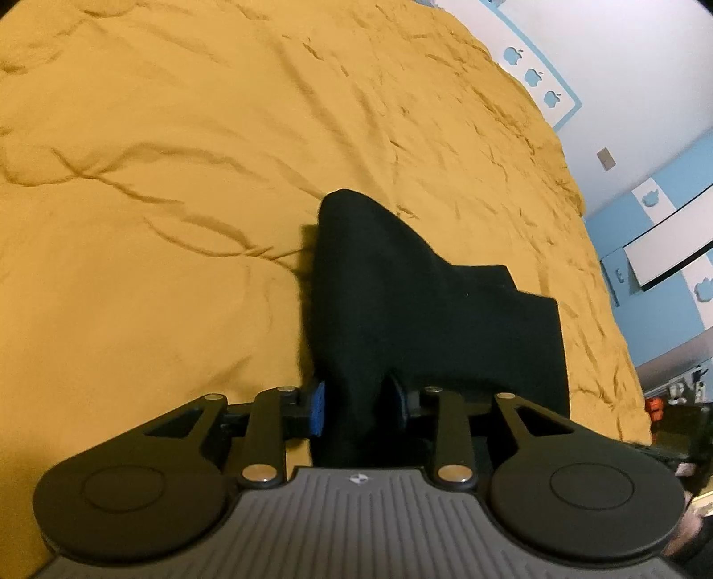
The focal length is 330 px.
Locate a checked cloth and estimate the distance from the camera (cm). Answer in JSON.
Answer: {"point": null, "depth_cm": null}
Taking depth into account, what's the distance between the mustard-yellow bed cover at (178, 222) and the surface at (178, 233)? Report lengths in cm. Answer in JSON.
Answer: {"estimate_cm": 0.7}
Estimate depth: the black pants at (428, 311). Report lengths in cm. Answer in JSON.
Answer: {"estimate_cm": 17.6}
